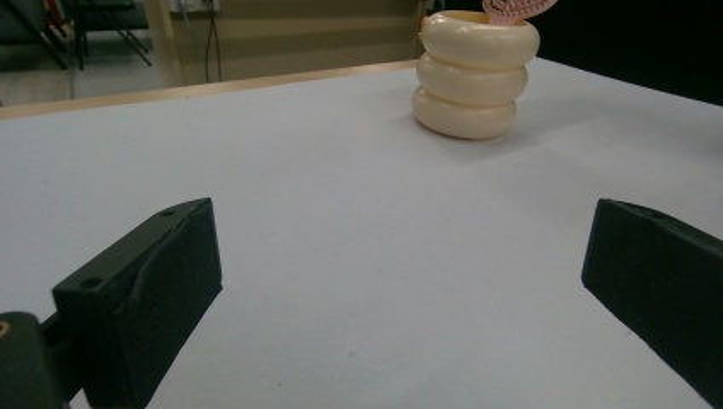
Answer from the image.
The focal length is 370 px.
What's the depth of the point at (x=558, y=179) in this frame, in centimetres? 30.6
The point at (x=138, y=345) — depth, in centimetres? 6.3
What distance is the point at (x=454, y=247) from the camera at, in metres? 0.226
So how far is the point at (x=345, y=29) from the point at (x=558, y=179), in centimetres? 150.4
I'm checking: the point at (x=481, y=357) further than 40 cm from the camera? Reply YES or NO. NO.
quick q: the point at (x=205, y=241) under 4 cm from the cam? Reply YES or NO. NO.
